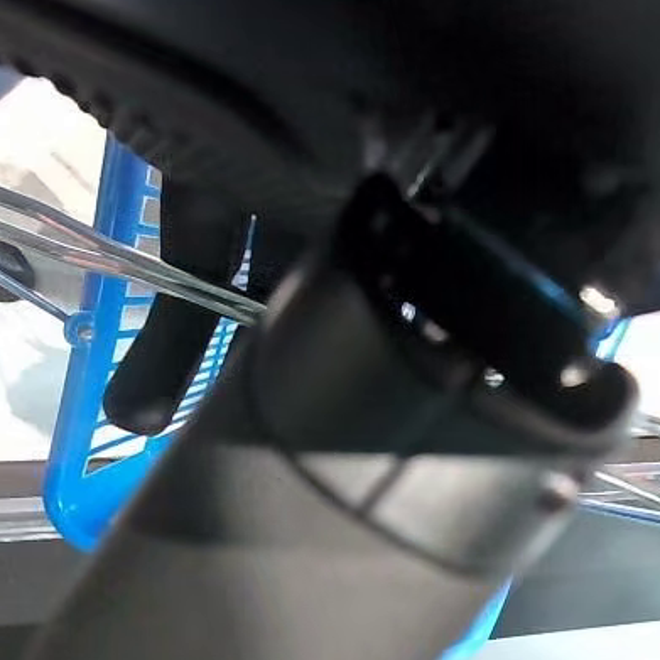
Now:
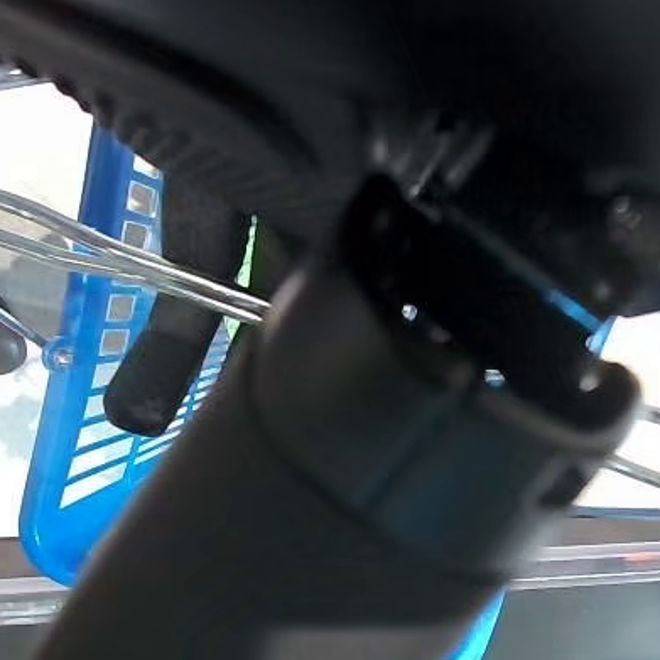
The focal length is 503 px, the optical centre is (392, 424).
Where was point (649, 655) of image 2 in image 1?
[632, 567]
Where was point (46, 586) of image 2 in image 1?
hidden
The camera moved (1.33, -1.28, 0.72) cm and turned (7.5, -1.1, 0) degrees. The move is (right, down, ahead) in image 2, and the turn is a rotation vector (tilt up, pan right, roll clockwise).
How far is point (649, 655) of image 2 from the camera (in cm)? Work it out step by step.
Match in image 1: (632, 567)
Lens distortion: small
Without the rotation = (632, 567) rotated by (-7.5, 1.1, 0) degrees = (656, 643)
Disparity in y = 643 - 655 = -12 px
Pixels from centre = 643 - 424 = 219 px
Depth = (focal length * move down - pixels from centre * move ahead) / disparity = (503 * (-1.28) - 219 * 0.72) / (-12) = (-643.84 - 157.68) / (-12) = -801.52 / (-12) = 66.8 cm
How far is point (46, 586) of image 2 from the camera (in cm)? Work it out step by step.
Match in image 1: hidden, so can't triangulate
Depth by eye: about 52.8 cm
